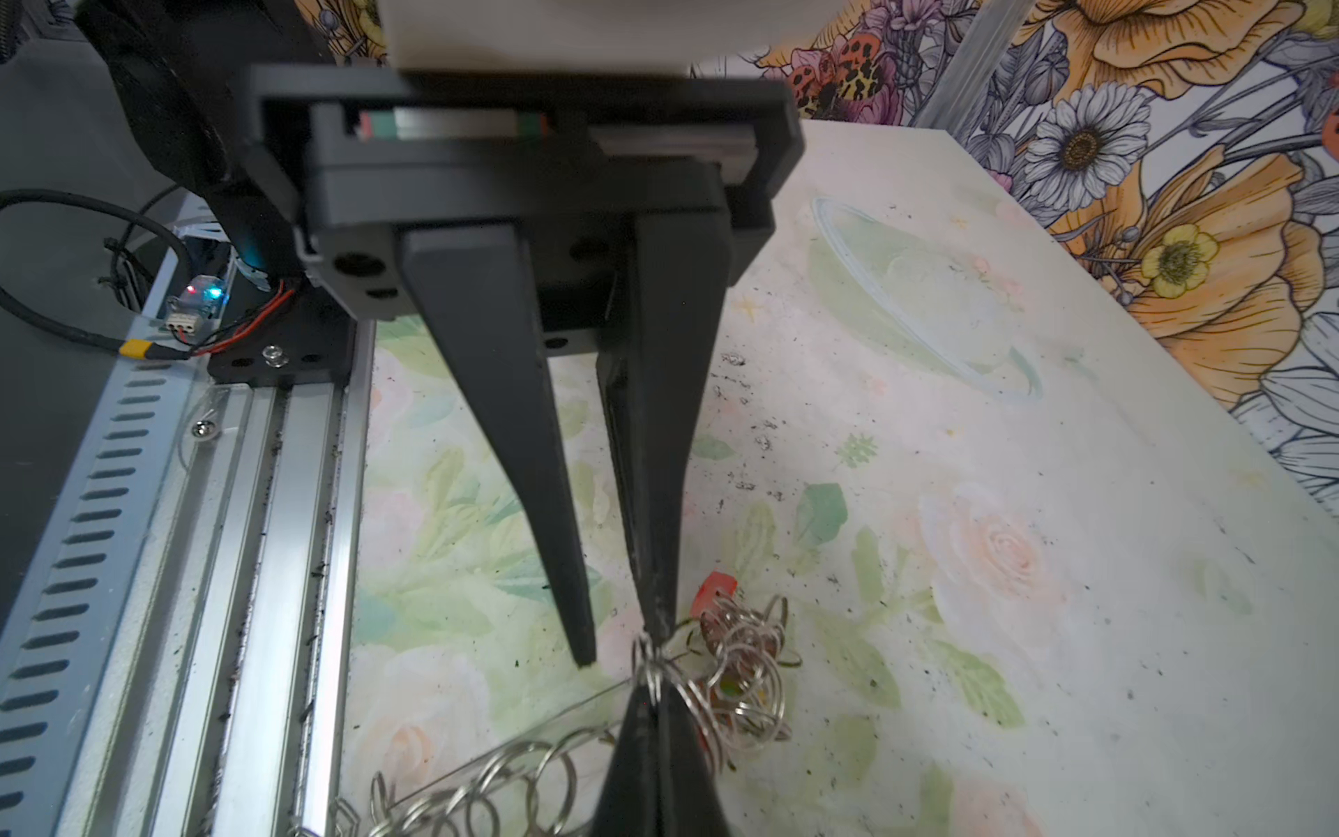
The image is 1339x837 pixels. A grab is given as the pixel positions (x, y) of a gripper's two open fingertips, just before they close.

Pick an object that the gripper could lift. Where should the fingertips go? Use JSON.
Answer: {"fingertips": [[744, 690], [803, 702]]}

